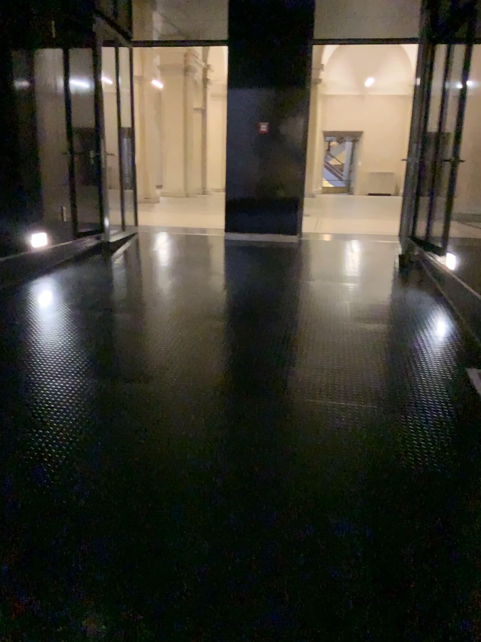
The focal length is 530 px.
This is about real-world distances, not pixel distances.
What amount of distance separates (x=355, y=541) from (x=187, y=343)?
1985 mm

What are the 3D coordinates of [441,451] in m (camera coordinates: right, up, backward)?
(0.91, -0.62, -2.41)

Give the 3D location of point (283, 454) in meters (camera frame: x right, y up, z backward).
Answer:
(0.19, -0.62, -2.36)

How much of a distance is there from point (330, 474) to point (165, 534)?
0.73 meters

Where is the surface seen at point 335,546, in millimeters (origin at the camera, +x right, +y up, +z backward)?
(326, -788, -1807)

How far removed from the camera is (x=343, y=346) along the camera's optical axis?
3562 millimetres

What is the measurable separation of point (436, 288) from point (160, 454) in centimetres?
328

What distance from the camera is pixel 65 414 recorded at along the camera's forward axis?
267 cm

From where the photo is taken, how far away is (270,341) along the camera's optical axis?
3.65 m

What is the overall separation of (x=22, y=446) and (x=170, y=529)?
2.89ft

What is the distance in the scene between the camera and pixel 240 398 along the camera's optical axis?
9.45 ft

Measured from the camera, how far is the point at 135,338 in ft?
11.9

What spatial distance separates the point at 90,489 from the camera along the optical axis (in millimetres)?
2107

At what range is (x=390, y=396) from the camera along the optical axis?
2.89m

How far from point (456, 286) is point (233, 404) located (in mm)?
2712

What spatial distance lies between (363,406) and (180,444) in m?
0.99

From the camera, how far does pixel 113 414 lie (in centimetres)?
269

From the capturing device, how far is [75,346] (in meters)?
3.48
